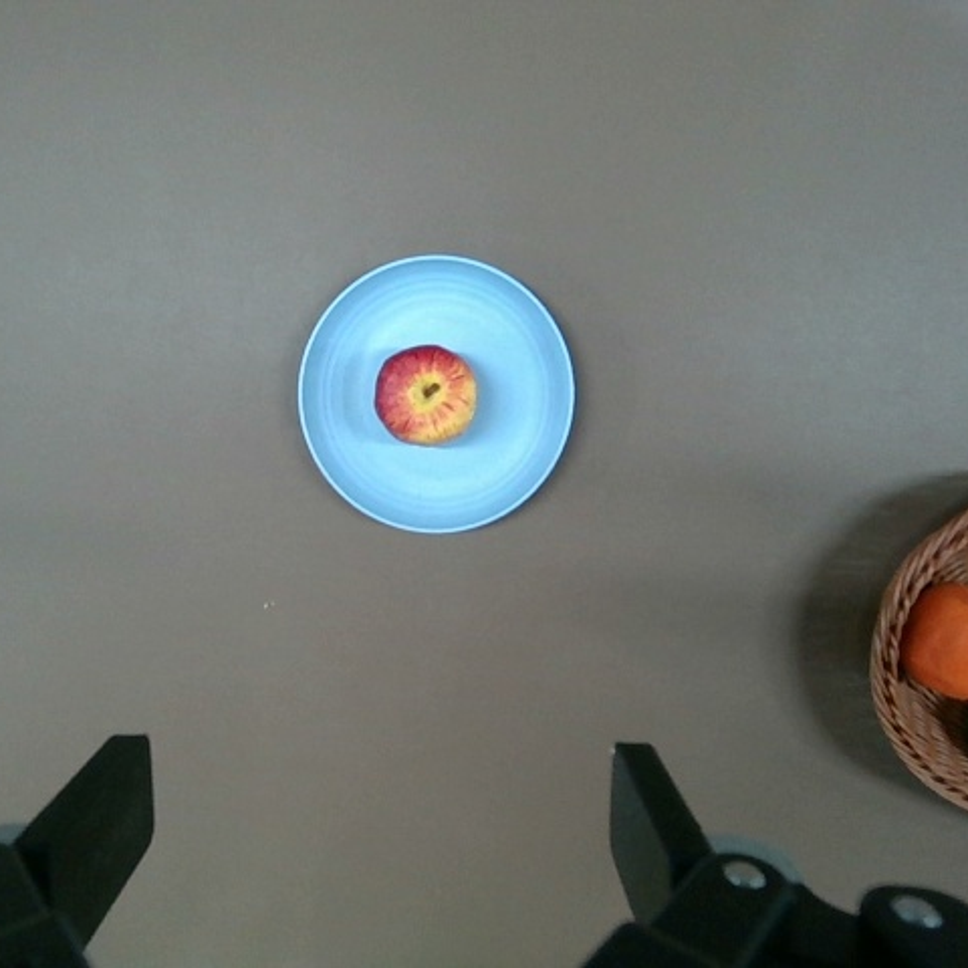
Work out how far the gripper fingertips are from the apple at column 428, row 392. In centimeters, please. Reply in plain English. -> approx 38.1 centimeters
